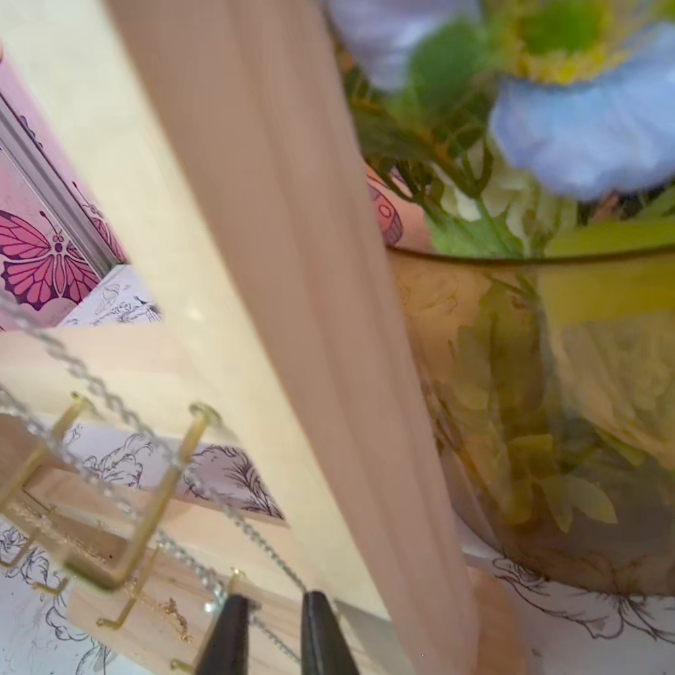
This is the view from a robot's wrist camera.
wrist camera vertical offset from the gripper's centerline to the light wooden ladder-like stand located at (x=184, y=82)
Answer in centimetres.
Up 9.1 cm.
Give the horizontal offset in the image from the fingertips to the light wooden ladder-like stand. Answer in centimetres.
Left 0.8 cm.
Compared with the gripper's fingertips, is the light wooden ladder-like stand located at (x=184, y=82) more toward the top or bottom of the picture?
Top.
